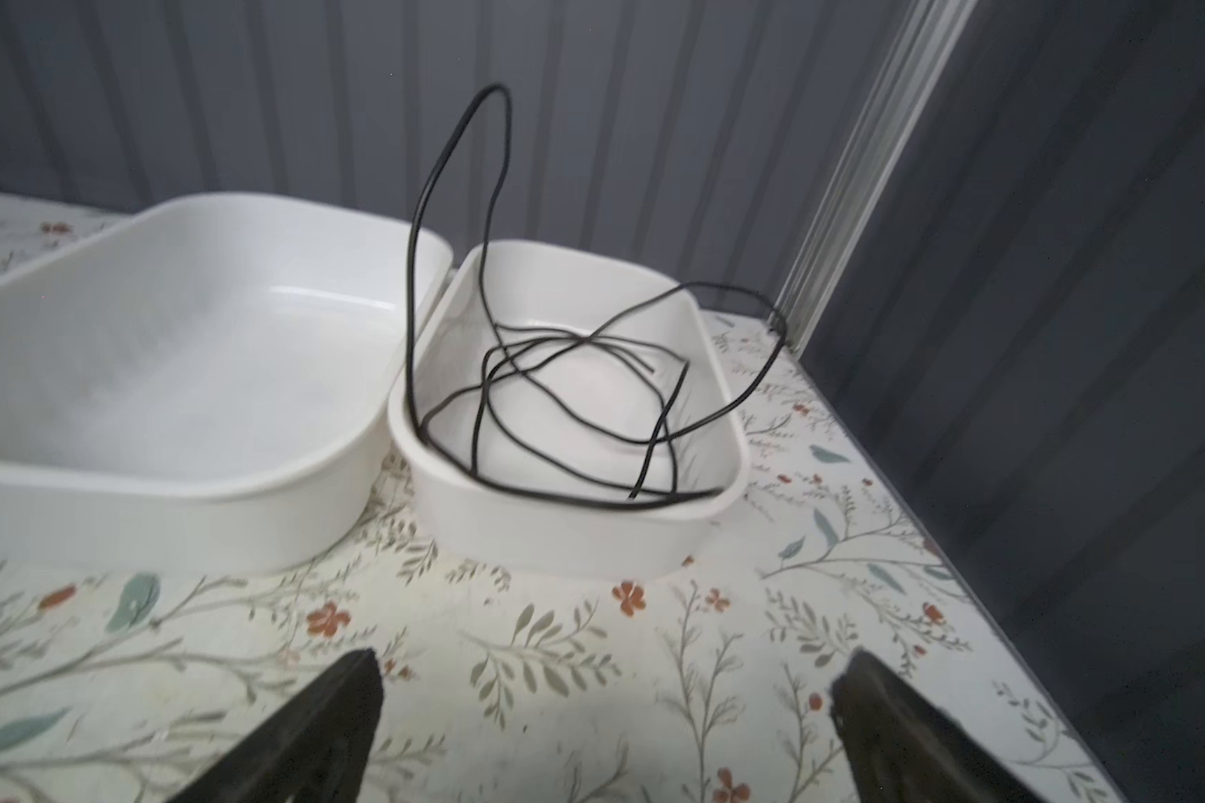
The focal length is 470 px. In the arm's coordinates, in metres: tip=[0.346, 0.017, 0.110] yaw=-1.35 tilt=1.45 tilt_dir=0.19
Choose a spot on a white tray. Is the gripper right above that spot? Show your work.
White tray: pixel (184, 357)
Spot straight below the gripper: below the image
Gap right in the image ≈ -0.229 m
Gap up in the image ≈ 0.194 m
Image right, in the arm's axes = (cos(yaw), sin(yaw)) = (cos(-1.35), sin(-1.35)) = (0.219, -0.976)
Image up, in the arm's axes = (-sin(yaw), cos(yaw)) = (0.976, 0.219)
Move = gap right × image right + gap up × image up = -0.229 × (0.219, -0.976) + 0.194 × (0.976, 0.219) = (0.139, 0.266) m
New position = tip + move = (0.346, 0.017) + (0.139, 0.266) = (0.485, 0.283) m
Length of the move = √(0.139² + 0.266²) = 0.300 m
Lined up (within 0.02 m)? 0.300 ≥ 0.02, so no
